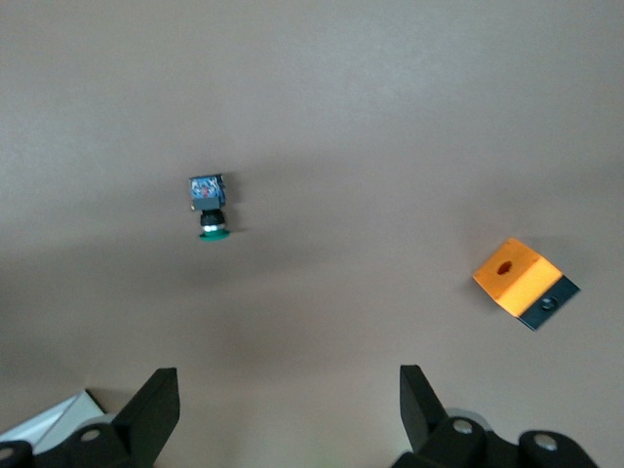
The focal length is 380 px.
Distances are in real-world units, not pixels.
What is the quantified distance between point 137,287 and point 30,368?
0.737ft

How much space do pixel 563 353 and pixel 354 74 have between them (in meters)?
0.48

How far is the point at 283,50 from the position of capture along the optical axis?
42.0 centimetres

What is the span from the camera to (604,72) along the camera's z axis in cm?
42.1

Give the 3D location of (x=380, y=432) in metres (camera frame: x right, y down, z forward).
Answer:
(0.104, 0.307, 0.585)

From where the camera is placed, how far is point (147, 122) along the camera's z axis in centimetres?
44.7

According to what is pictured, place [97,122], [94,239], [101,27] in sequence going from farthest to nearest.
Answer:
[94,239] → [97,122] → [101,27]

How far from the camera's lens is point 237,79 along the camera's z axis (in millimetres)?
431

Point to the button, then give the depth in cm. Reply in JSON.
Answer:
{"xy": [207, 204], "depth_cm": 44.7}

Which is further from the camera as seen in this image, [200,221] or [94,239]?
[94,239]

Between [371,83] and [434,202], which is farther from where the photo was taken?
[434,202]

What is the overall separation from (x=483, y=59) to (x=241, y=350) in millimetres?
482

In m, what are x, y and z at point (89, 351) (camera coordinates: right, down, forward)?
(-0.328, 0.169, 0.546)

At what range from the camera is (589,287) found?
50.2 centimetres

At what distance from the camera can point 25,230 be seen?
0.49 metres

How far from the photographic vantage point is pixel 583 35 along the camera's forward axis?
0.41 m

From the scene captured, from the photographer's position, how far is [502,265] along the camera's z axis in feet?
1.52

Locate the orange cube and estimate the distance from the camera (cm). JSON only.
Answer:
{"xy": [524, 281], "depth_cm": 42.2}

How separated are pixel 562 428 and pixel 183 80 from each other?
28.73 inches
